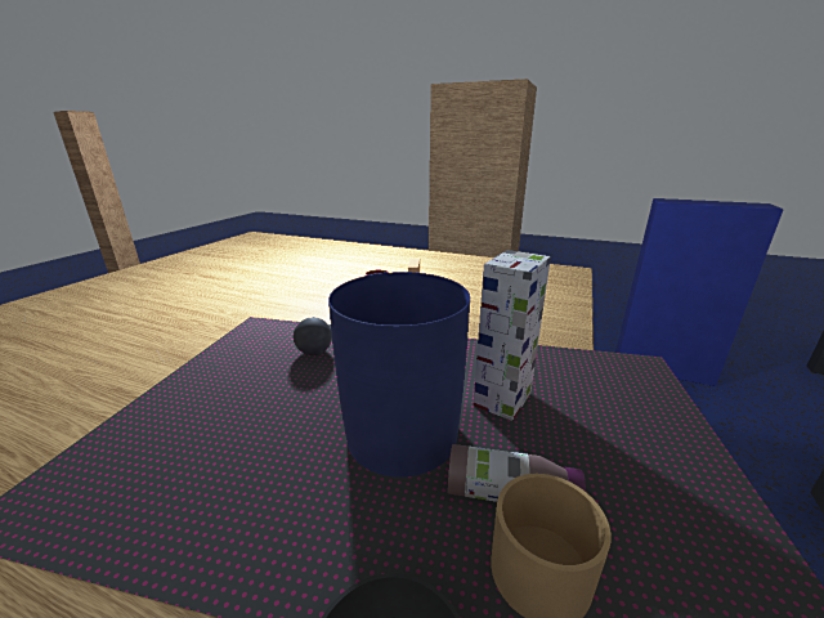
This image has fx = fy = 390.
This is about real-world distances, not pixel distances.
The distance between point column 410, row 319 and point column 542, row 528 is 23.5 centimetres.
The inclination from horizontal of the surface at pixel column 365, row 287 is 90 degrees.
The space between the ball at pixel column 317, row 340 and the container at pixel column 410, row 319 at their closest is 12.9 centimetres.
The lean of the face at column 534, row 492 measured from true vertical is 0 degrees.
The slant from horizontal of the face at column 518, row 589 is 89 degrees.
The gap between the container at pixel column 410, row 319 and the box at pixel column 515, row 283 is 3.1 centimetres.
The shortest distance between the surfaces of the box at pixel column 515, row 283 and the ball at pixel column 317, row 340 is 22.6 centimetres.
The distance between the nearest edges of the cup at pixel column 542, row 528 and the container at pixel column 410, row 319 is 8.3 centimetres.
